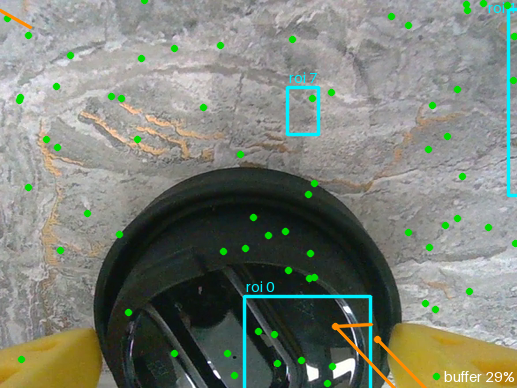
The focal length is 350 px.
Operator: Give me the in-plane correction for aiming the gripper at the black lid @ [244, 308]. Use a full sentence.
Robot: Lining the jaws up with the black lid @ [244, 308] requires a translation of 0.0 centimeters left and 1.6 centimeters up.
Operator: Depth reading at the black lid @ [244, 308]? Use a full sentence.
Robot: Along the camera's viewing axis, the black lid @ [244, 308] is 8.1 centimeters out.
